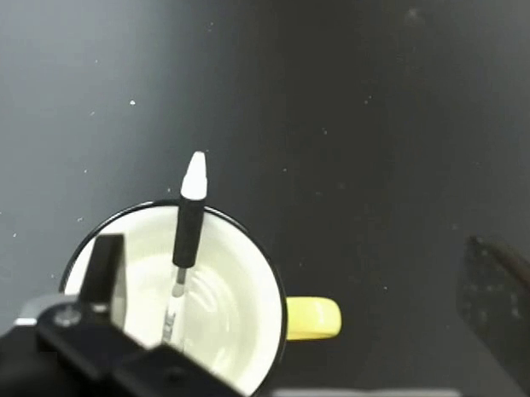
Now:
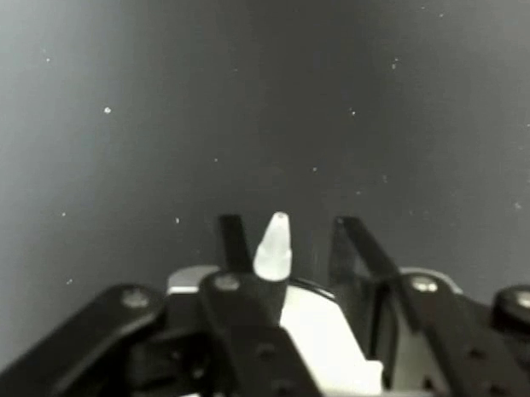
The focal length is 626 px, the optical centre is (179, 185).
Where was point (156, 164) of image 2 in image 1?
[161, 146]
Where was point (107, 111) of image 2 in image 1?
[132, 103]
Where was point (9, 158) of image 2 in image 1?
[55, 125]
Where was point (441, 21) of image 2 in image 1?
[414, 73]
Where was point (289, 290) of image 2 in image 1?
[210, 215]
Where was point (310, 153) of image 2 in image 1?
[283, 157]
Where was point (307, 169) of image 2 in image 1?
[279, 168]
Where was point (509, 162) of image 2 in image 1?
[453, 190]
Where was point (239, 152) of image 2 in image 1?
[227, 147]
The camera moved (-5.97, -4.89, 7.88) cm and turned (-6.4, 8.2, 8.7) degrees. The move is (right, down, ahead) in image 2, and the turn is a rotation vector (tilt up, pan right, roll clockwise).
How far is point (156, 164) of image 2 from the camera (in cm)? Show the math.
In image 1: (161, 146)
Lens distortion: small
Without the rotation = (161, 146) rotated by (6.4, -8.2, -8.7) degrees = (58, 84)
Parallax in x = 58 - 156 = -98 px
Pixels from centre = 58 - 179 = -121 px
Depth = (focal length · move right - pixels from centre · move ahead) / parallax = (626 · (-5.97) - (-121) · 7.88) / (-98) = (-3737.22 - (-953.48)) / (-98) = -2783.74 / (-98) = 28.4 cm
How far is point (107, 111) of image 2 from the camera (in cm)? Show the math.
In image 1: (132, 103)
Lens distortion: small
Without the rotation = (132, 103) rotated by (6.4, -8.2, -8.7) degrees = (21, 43)
Parallax in x = 21 - 107 = -86 px
Pixels from centre = 21 - 179 = -158 px
Depth = (focal length · move right - pixels from centre · move ahead) / parallax = (626 · (-5.97) - (-158) · 7.88) / (-86) = (-3737.22 - (-1245.04)) / (-86) = -2492.18 / (-86) = 29.0 cm
